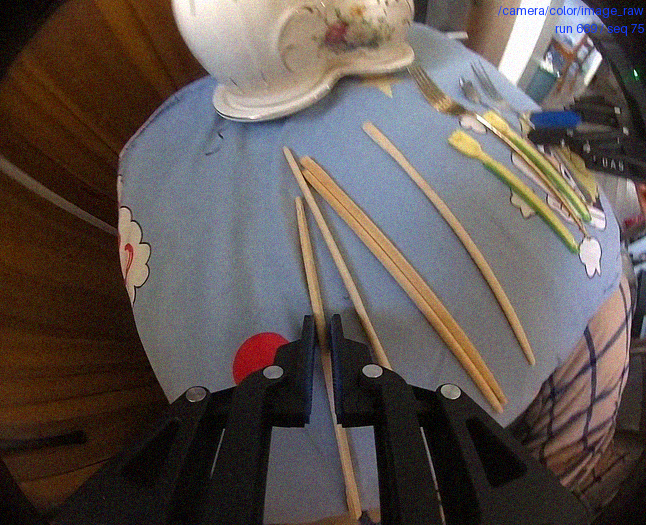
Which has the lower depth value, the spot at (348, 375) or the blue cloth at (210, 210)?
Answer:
the spot at (348, 375)
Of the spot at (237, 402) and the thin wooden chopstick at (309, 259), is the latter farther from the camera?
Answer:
yes
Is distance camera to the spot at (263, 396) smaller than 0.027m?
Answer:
no
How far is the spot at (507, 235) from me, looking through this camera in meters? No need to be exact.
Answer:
0.13m
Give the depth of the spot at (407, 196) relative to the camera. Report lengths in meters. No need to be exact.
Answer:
0.14m
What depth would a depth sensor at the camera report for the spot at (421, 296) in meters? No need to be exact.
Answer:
0.12m
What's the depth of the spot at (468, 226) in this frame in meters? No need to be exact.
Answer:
0.13m
